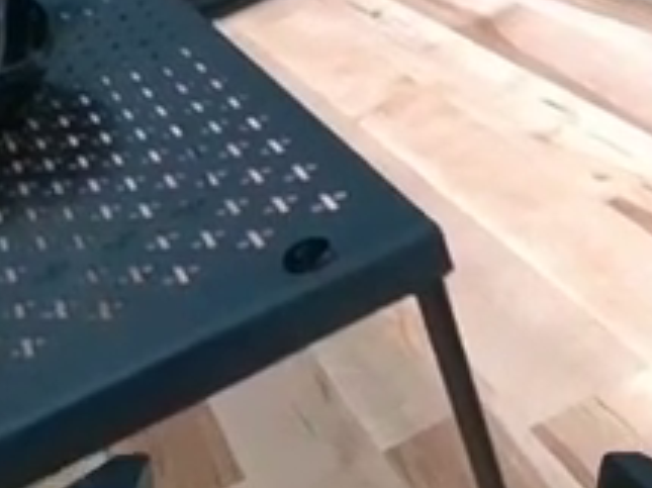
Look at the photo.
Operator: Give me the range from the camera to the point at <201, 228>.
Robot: Looks like 19.7 cm.
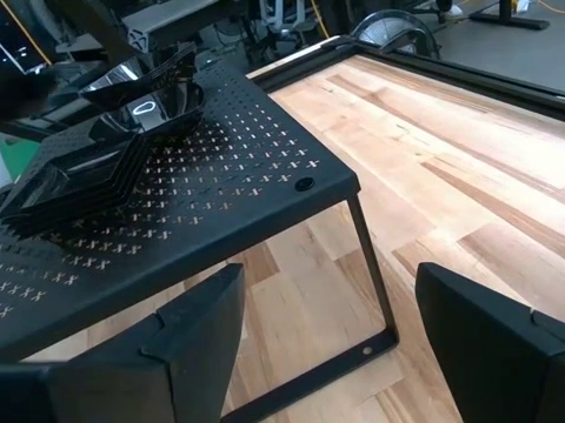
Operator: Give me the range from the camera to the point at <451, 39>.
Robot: Looks like 309.7 cm.
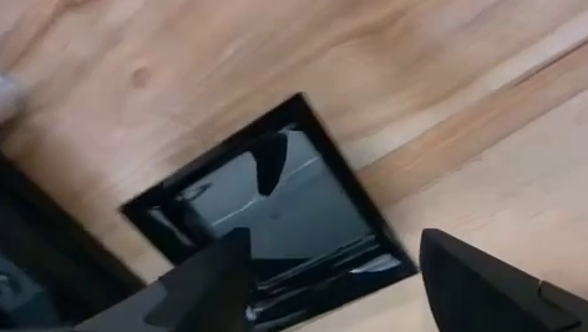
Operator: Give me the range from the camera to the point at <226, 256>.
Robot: Looks like 8.5 cm.
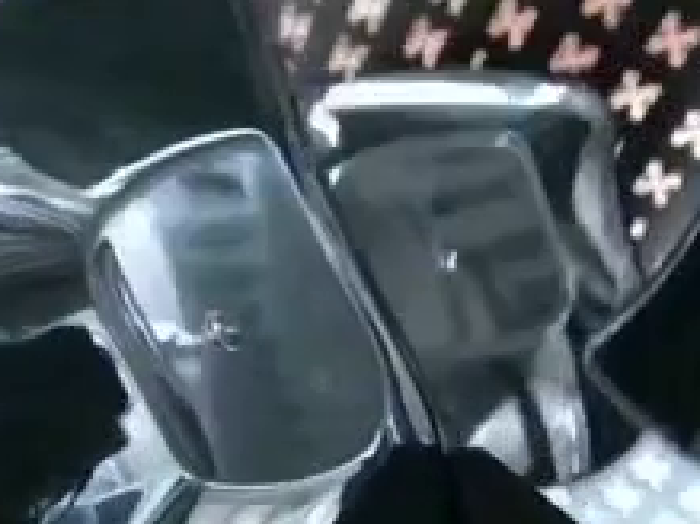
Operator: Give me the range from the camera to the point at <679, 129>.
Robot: Looks like 16.4 cm.
